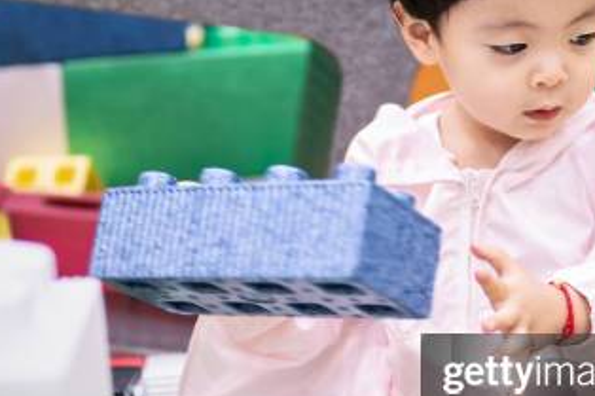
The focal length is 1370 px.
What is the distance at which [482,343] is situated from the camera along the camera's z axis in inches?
38.1

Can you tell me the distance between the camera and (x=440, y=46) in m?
0.98

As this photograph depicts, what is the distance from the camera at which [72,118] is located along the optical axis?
1.82m

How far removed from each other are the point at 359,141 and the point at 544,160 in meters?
0.15

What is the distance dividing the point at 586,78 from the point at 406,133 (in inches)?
6.4

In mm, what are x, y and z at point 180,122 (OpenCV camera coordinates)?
(-154, -100, 1826)

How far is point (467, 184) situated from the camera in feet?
3.28

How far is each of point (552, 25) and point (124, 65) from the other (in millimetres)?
987

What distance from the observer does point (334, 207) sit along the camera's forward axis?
675 millimetres

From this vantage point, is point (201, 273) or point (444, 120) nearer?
point (201, 273)

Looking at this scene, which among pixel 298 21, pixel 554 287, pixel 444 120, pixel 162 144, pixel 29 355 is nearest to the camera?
pixel 29 355

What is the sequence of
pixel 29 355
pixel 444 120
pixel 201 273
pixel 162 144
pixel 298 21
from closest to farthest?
pixel 29 355 < pixel 201 273 < pixel 444 120 < pixel 298 21 < pixel 162 144

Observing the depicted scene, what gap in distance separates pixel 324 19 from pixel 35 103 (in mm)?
649

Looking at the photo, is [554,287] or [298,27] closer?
[554,287]

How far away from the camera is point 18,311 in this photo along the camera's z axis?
0.60 m

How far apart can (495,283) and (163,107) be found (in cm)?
105

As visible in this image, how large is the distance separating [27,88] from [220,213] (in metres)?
1.15

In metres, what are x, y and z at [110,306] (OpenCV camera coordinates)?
(-0.21, 0.12, 1.52)

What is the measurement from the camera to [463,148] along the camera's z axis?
1027 mm

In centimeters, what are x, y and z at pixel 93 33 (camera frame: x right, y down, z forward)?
(-27, -22, 182)

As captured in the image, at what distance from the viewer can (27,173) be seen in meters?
1.73

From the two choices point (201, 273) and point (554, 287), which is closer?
point (201, 273)

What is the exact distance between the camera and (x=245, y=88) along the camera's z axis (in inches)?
72.4
